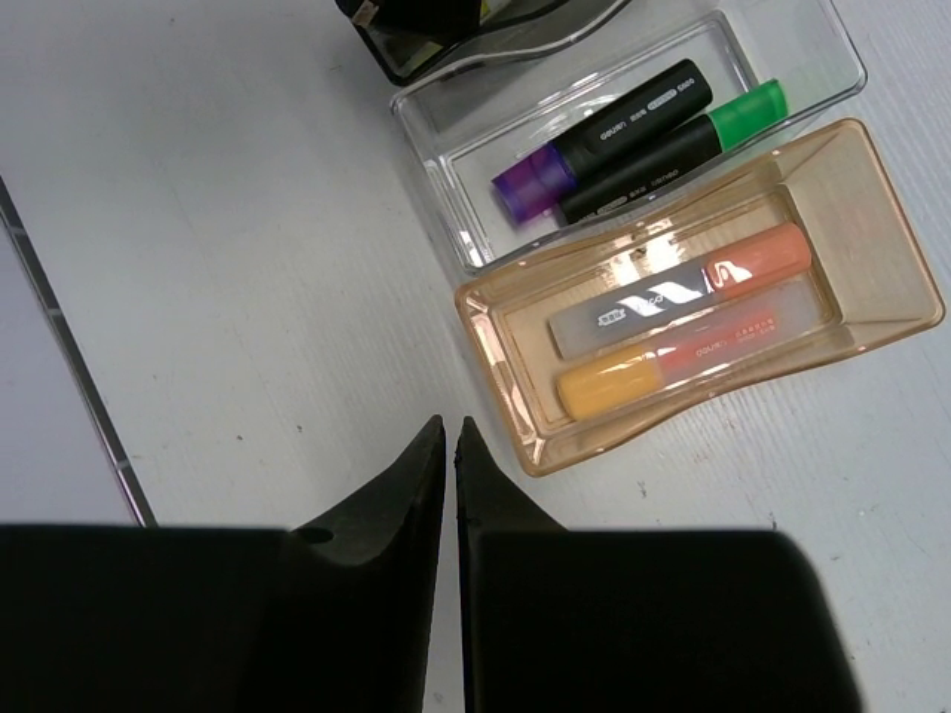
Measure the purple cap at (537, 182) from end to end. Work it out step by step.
True size ≈ 3.2 cm
Endpoints: (505, 204), (565, 164)
Apparent size = sqrt((565 - 505)^2 + (204 - 164)^2) = 72 px
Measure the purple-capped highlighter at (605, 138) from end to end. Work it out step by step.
True size ≈ 10.3 cm
Endpoints: (505, 203), (701, 77)
Apparent size = sqrt((701 - 505)^2 + (203 - 77)^2) = 233 px
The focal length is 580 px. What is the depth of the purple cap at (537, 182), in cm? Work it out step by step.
Depth = focal length * true size / apparent size = 580 * 3.2 / 72 = 25.8 cm
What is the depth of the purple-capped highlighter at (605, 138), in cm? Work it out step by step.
Depth = focal length * true size / apparent size = 580 * 10.3 / 233 = 25.6 cm
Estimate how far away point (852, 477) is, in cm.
26.6
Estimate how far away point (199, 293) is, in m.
0.31
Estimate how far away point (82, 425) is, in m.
0.33
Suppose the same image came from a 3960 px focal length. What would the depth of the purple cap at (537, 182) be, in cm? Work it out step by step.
Depth = focal length * true size / apparent size = 3960 * 3.2 / 72 = 176.0 cm
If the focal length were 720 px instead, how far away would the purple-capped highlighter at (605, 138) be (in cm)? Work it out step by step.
Depth = focal length * true size / apparent size = 720 * 10.3 / 233 = 31.8 cm
